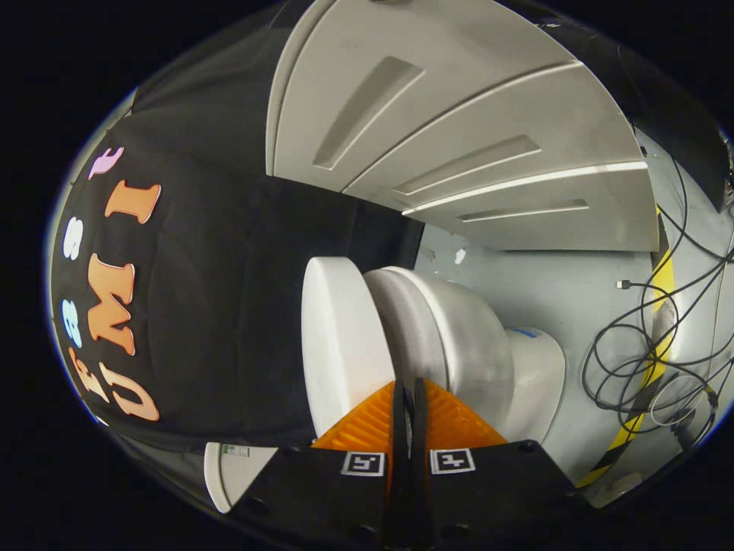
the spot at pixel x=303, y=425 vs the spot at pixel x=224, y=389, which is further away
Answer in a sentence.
The spot at pixel x=303, y=425 lies farther out.
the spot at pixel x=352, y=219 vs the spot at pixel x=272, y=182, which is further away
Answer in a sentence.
The spot at pixel x=352, y=219 lies farther out.
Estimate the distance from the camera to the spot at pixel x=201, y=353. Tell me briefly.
Approximately 77.4 cm.
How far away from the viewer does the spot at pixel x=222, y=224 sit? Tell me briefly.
Somewhere near 75.8 cm.
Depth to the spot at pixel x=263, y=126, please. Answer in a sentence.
It's about 73.0 cm away.
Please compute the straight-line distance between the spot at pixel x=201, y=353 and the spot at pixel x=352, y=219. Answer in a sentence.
That's roughly 86.0 cm.
